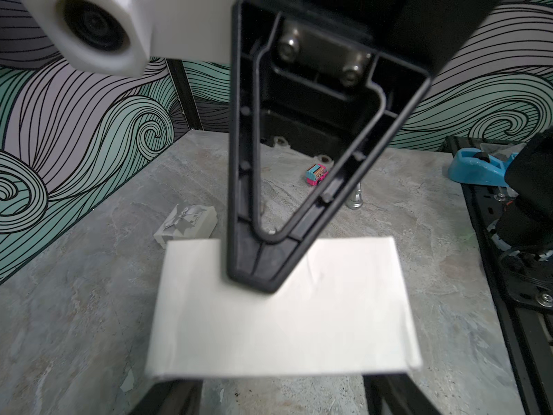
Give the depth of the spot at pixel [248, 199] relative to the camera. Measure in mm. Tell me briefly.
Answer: About 66 millimeters.
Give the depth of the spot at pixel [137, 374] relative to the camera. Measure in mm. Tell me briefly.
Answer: About 274 millimeters.
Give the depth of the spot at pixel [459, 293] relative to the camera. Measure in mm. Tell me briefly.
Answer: About 295 millimeters.
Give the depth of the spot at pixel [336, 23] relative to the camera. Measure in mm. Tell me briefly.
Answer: About 68 millimeters.
